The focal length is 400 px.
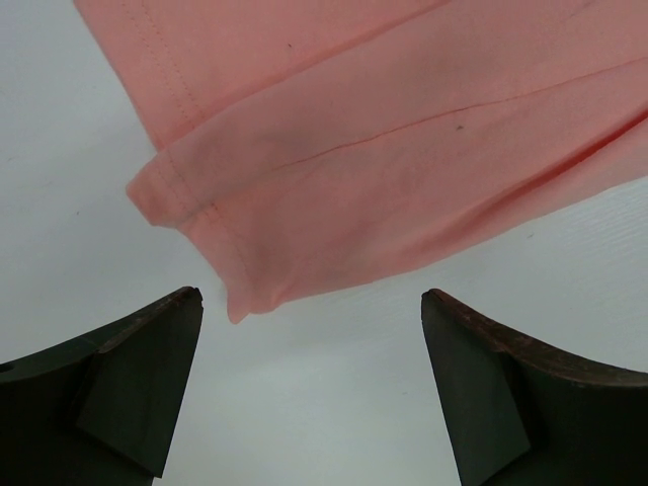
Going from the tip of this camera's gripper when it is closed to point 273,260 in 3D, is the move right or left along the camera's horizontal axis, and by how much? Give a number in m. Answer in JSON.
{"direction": "left", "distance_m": 0.021}

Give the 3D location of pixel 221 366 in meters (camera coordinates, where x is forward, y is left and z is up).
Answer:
(0.250, 0.067, -0.074)

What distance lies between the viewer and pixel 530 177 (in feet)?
0.57

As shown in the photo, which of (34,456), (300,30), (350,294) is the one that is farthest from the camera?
(350,294)

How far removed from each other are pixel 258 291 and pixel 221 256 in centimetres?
2.6

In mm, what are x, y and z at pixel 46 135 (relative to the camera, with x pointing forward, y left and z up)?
(186, 133, 54)

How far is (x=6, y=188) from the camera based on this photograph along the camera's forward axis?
0.20 metres

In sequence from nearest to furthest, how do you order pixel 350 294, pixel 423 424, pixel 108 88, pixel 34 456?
1. pixel 34 456
2. pixel 108 88
3. pixel 350 294
4. pixel 423 424

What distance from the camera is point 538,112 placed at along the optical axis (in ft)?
0.53

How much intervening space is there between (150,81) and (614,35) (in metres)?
0.18

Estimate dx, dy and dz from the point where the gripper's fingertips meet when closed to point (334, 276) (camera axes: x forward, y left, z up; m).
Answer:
(0.055, -0.010, 0.002)

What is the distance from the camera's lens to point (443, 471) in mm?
285

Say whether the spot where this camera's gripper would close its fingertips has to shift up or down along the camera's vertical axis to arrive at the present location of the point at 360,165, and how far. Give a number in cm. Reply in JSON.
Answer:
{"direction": "up", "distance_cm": 5.3}

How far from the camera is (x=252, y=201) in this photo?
18.7 cm

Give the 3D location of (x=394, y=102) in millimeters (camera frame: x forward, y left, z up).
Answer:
(161, -27, 59)

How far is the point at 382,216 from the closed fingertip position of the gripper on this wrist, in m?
0.06

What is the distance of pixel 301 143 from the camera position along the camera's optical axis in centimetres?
16.9

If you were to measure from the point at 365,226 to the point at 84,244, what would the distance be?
15.3cm

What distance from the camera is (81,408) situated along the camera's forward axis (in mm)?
77

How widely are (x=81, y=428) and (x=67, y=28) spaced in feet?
0.54

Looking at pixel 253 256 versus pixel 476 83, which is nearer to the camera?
pixel 476 83

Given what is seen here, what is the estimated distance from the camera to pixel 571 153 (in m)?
0.17

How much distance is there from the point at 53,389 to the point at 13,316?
227 mm

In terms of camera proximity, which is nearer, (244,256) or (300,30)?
(300,30)

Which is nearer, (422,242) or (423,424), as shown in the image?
(422,242)

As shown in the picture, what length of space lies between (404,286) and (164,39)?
16.0 cm

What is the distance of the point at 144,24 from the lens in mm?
159
